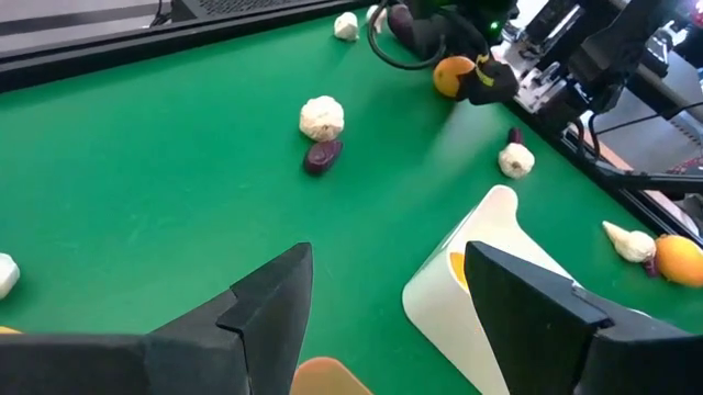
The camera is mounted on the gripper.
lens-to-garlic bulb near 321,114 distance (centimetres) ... 35
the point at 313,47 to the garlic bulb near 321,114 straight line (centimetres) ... 17
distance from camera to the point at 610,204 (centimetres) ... 58
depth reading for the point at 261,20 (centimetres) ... 43
